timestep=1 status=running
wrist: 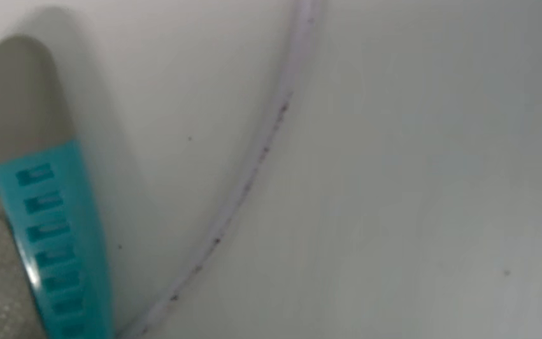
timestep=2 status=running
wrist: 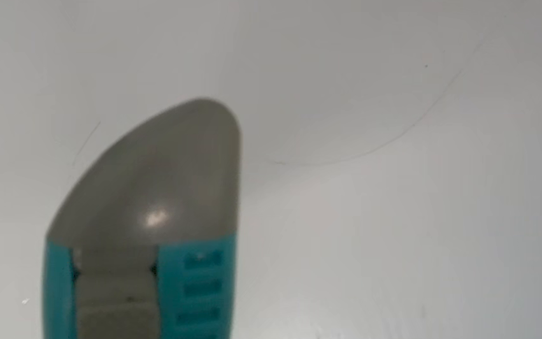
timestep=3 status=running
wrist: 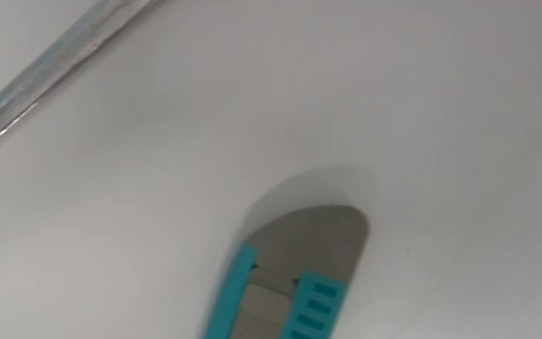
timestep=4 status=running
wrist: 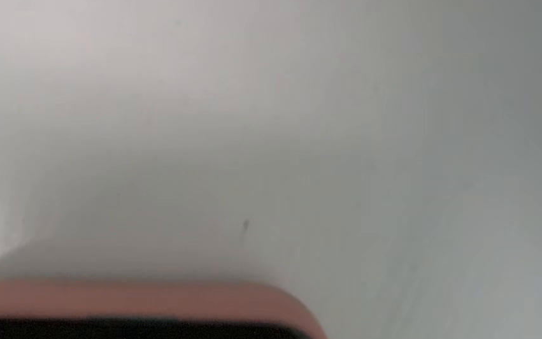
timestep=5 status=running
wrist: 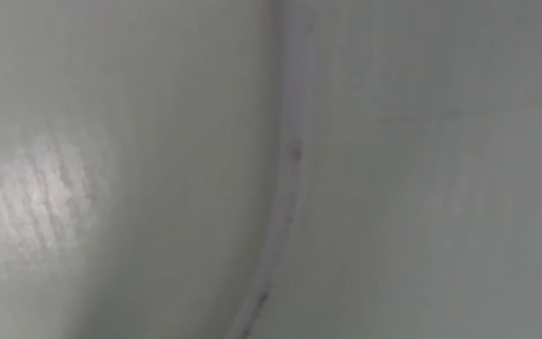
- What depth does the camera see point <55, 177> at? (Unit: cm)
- 6.5cm
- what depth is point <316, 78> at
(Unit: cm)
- 6.6cm
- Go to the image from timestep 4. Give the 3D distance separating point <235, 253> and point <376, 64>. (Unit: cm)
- 4.2cm
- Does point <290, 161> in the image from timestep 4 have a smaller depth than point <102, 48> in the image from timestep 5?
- No
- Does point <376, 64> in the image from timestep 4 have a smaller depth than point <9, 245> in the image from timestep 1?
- No
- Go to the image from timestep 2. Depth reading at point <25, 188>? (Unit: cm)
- 16.5cm
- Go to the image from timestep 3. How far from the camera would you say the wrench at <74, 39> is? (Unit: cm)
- 15.0cm
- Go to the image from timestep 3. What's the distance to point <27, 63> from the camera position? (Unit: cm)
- 15.0cm
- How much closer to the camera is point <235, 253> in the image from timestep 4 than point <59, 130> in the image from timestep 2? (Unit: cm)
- 7.9cm
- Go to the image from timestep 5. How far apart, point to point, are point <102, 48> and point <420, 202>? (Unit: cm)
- 5.3cm
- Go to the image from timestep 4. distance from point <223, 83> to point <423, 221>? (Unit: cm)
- 4.9cm
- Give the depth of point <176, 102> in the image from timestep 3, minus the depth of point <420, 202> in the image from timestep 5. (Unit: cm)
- 7.4cm
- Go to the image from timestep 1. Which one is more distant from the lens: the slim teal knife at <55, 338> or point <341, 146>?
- Point <341, 146>
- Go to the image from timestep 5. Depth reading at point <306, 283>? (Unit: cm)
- 8.0cm
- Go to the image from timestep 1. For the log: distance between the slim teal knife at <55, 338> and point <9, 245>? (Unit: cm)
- 1.9cm
